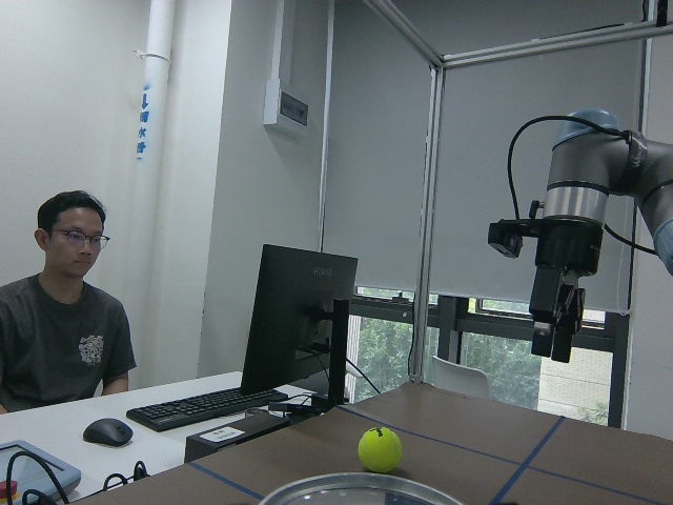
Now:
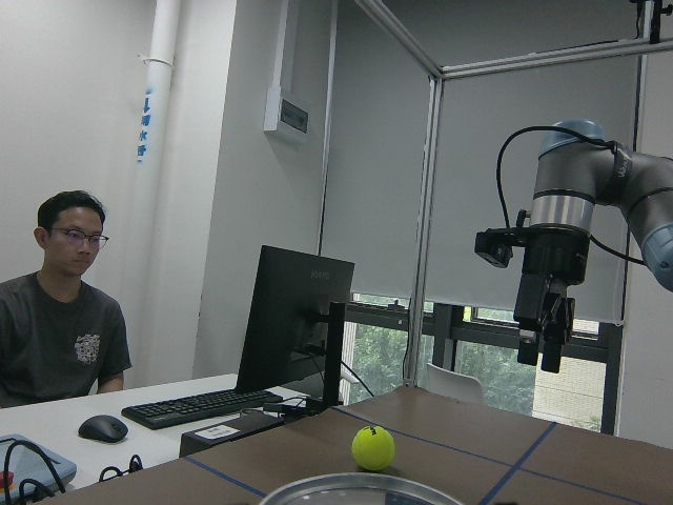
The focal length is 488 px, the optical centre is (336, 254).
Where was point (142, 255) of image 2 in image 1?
[144, 253]
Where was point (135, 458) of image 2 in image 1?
[139, 464]
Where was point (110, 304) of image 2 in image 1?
[113, 304]
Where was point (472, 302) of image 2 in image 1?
[477, 293]
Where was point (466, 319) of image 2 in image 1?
[471, 310]
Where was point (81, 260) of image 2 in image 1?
[82, 261]
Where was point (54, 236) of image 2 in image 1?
[54, 237]
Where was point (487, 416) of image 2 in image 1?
[494, 411]
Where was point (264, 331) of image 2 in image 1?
[267, 331]
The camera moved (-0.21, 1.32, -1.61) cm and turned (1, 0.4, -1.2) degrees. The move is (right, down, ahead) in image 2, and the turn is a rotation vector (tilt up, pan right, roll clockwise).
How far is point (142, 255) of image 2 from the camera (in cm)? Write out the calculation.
Same point in image 1: (144, 253)
Lens distortion: small
Corrected for the turn = (144, 253) rotated by (-1, -0.4, 1.2) degrees = (140, 257)
Parallax in x = 140 - 142 = -2 px, too small to triangulate
Depth by eye ≈ 242.3 cm
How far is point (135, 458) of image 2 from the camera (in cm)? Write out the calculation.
Same point in image 1: (139, 464)
Lens distortion: small
Corrected for the turn = (139, 464) rotated by (-1, -0.4, 1.2) degrees = (129, 471)
Parallax in y = 471 - 458 = 13 px
Pixels from centre = 471 - 254 = 217 px
Depth = (focal length * move down - pixels from centre * move ahead) / parallax = (488 * 1.32 - 217 * (-1.61)) / 13 = (644.16 - (-349.37)) / 13 = 993.53 / 13 = 76.4 cm
